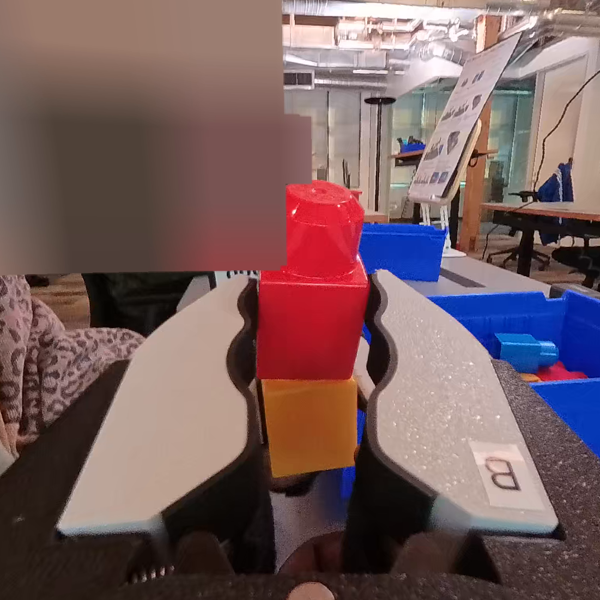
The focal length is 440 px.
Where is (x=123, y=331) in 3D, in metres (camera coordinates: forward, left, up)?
(0.420, 0.165, -0.031)

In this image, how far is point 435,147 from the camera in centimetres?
134.6

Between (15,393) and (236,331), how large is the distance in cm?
30.4

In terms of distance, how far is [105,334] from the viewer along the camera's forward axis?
411 mm

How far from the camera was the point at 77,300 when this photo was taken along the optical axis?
3591 mm

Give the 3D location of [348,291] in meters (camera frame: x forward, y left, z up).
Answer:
(0.121, -0.014, 0.002)

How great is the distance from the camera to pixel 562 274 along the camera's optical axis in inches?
167.48

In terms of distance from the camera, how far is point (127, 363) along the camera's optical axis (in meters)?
0.09

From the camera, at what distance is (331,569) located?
22.7 centimetres

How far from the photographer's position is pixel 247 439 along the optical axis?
75mm

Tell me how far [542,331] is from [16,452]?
49.5 centimetres

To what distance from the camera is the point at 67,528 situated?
63 mm

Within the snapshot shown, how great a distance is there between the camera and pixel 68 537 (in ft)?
0.20

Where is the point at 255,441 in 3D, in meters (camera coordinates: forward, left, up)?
(0.074, 0.007, -0.024)

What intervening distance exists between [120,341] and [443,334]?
0.37 metres
